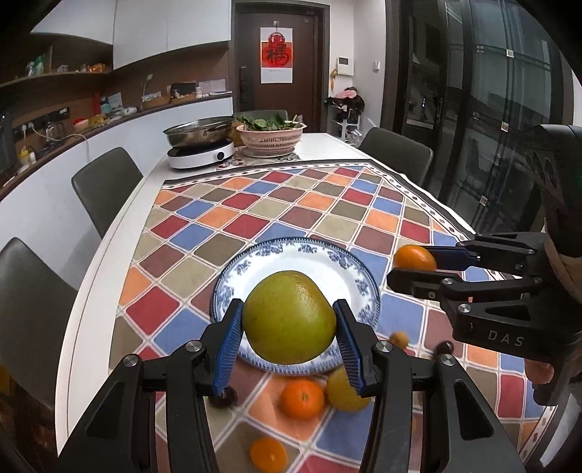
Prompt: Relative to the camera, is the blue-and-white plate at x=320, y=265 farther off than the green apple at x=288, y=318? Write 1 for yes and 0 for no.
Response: 1

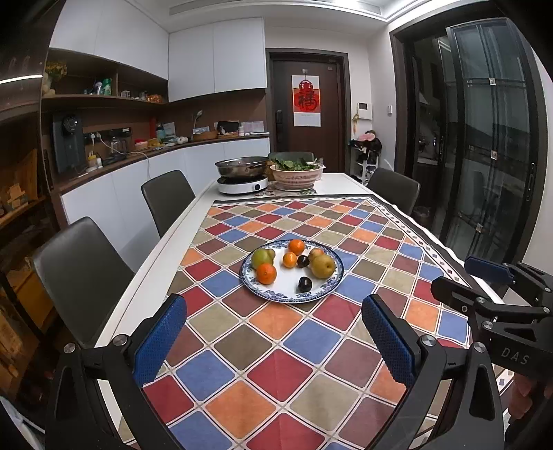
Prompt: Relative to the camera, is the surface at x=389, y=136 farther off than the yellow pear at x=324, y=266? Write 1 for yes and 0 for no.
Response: 1

